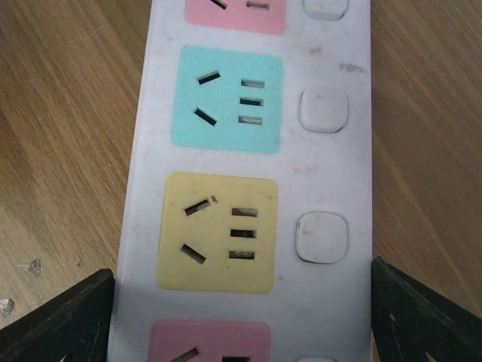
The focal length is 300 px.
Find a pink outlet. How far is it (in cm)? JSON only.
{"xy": [257, 15], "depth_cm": 9.8}
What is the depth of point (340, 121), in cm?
9.6
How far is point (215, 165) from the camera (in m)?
0.089
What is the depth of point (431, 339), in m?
0.065
